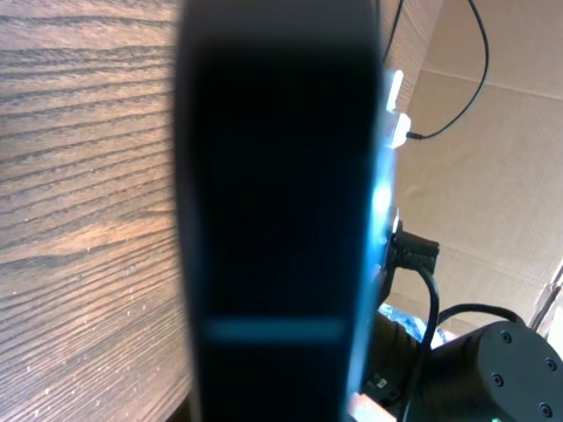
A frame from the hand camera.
Checking: how far is the point at [113, 81] from my camera right now? In cm, please. 15.5 cm
Work out how much farther the point at [126, 210] lies from the camera than the point at [137, 54] does. In cm, please. 2.7 cm
What's the camera-distance offset of the point at [506, 24] beyond the point at [12, 293]? In cm, please. 66.3 cm
The point at [506, 24] to the point at [483, 256], how far? In cm, please. 51.8 cm
Tell me the distance between the camera and the point at [483, 256]. In cm, please. 93.1 cm
Quick one: depth of the point at [17, 280]? In cm, please. 14.7 cm
